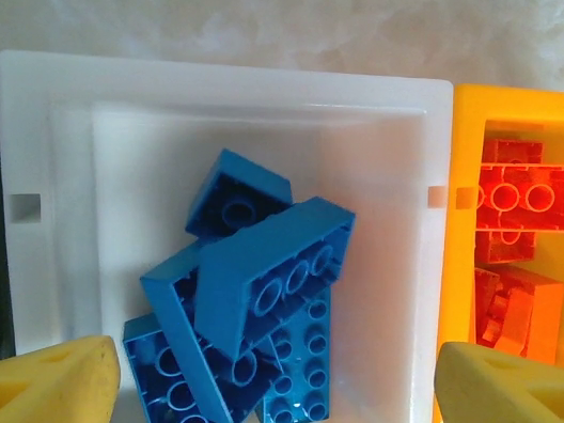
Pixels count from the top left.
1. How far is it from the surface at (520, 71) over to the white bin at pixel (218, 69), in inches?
About 7.6 in apart.
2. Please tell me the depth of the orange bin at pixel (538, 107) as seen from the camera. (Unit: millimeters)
Approximately 137 mm.
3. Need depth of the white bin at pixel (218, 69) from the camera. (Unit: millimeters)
106 mm from the camera.
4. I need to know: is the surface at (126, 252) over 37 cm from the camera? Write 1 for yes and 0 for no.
0
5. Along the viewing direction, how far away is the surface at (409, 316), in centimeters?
Estimated at 13.7 cm.
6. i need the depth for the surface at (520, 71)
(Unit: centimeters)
Depth: 22.7 cm.
